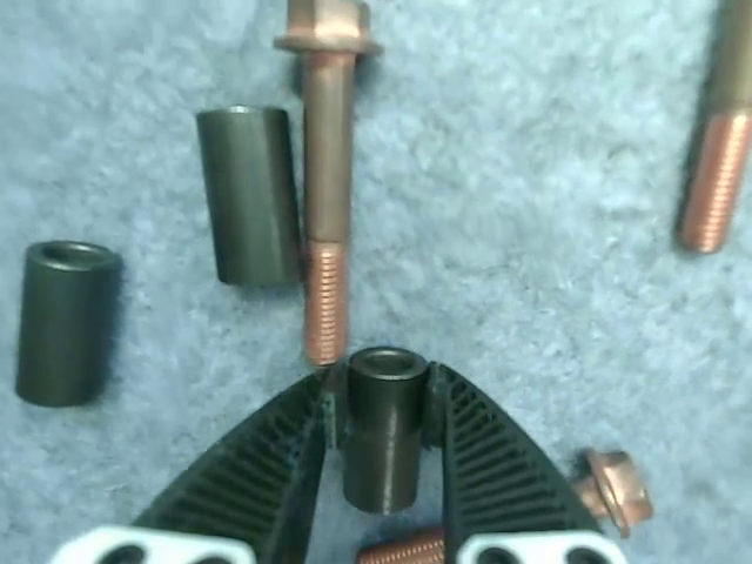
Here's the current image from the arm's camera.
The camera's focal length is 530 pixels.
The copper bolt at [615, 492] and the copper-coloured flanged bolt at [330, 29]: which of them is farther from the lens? The copper bolt
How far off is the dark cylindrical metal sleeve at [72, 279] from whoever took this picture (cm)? 10.9 centimetres
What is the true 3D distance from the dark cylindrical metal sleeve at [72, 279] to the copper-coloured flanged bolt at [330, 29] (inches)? 2.8 inches
